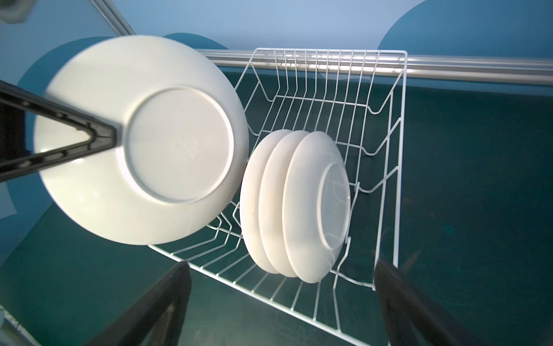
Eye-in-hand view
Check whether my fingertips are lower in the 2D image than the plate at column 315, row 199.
yes
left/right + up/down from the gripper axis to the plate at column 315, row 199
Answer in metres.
0.048 metres to the right, 0.060 metres down
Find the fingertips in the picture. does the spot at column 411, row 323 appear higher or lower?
lower
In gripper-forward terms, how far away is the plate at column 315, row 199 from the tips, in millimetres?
about 125 millimetres
